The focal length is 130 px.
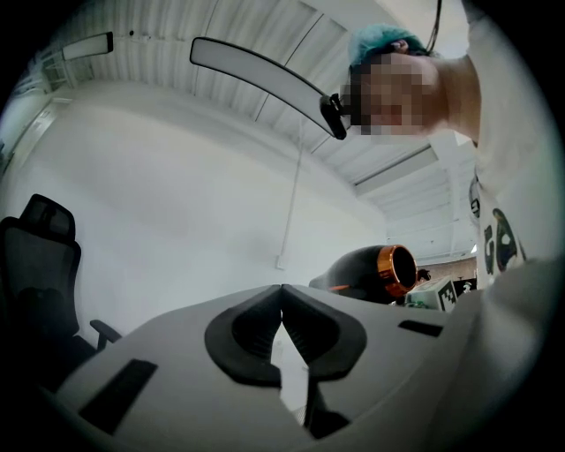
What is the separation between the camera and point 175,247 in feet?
2.077

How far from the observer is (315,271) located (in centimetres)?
104.1

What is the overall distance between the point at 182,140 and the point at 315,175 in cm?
125.4

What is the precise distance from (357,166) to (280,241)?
1317mm

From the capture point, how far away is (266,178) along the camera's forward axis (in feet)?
3.400

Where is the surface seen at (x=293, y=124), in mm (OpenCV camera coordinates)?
(115, -976, 1133)

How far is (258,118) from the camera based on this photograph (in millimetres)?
1120

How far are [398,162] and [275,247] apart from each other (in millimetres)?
1657

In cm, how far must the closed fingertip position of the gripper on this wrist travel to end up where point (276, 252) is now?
82.7

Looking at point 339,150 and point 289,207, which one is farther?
point 339,150

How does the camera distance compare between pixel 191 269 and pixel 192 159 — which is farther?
pixel 192 159

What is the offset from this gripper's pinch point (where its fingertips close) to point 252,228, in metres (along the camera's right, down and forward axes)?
(-0.209, -0.025, 0.774)

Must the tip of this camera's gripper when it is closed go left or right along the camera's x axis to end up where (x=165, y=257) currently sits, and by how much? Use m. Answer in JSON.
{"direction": "left", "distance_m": 0.656}

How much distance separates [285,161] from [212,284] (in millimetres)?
1159

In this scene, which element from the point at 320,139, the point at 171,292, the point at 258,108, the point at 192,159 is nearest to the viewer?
the point at 171,292

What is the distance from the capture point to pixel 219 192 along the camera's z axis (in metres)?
0.836

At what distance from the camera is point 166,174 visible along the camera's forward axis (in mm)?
684

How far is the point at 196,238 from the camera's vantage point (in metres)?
0.703

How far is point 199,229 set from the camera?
723 mm

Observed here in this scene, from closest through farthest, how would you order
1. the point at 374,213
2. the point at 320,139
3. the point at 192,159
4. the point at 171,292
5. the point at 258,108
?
1. the point at 171,292
2. the point at 192,159
3. the point at 258,108
4. the point at 320,139
5. the point at 374,213

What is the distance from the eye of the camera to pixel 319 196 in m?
1.282

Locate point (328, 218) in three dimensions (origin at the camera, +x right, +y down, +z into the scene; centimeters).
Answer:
(46.4, -5.4, 127.1)

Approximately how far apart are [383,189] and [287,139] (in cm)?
131.3

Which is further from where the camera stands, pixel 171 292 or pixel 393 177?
pixel 393 177

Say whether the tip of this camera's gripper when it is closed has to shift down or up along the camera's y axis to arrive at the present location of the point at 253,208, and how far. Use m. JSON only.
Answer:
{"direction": "up", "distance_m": 0.161}

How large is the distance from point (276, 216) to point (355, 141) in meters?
1.117

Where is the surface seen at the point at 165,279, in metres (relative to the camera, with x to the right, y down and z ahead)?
(-0.638, 0.305, 0.563)
